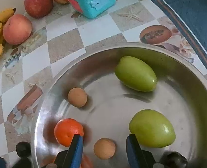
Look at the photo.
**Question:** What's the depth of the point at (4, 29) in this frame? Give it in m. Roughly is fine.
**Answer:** The point at (4, 29) sits about 0.28 m away.

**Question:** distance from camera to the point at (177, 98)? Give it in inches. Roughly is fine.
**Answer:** Its depth is about 7 in.

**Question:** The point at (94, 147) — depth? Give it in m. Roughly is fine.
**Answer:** About 0.17 m from the camera.

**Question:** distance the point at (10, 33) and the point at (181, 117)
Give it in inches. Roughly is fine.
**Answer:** approx 14 in

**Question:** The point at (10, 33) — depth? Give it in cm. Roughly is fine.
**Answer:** About 28 cm.

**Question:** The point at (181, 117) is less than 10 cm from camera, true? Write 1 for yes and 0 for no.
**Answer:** 0

